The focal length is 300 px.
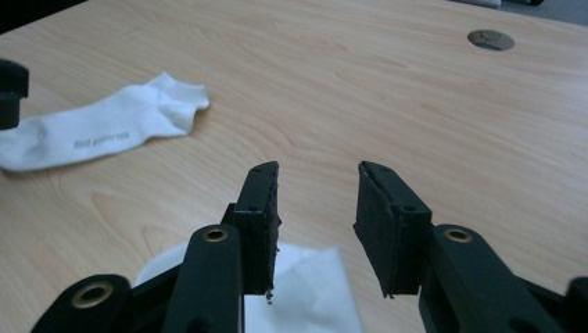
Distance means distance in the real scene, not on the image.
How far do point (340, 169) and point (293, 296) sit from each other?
4.25 inches

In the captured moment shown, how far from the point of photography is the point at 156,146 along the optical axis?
0.26 m

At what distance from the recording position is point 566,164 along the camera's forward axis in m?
0.23

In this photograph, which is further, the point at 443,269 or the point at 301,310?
the point at 301,310

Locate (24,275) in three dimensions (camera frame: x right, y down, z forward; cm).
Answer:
(-16.7, 6.8, 18.6)

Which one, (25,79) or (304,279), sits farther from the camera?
(25,79)

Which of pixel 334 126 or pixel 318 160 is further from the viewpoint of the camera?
pixel 334 126

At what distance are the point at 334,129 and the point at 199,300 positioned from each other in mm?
221

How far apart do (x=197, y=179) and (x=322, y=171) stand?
95 millimetres

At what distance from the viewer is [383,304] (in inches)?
6.58

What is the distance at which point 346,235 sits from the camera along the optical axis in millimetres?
195

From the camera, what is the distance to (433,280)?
6.8 cm

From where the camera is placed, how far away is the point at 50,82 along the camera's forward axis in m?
0.33

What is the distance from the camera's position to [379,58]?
327 millimetres

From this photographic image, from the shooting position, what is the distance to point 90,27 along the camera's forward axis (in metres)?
0.41

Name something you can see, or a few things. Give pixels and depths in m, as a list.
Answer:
- round dark grommet (490,39): 0.348 m

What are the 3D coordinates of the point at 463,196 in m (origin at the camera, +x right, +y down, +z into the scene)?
(0.120, 0.021, 0.211)

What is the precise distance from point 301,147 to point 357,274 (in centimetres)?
10.9
